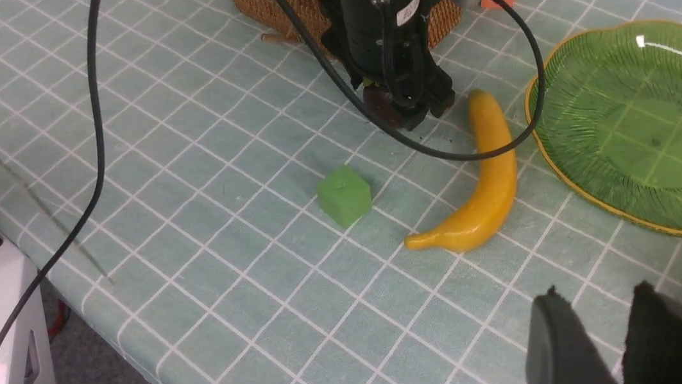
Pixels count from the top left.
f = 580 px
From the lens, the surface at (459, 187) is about 534 millimetres away.
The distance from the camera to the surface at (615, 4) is 657 millimetres.
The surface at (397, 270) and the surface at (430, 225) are 53 millimetres apart.
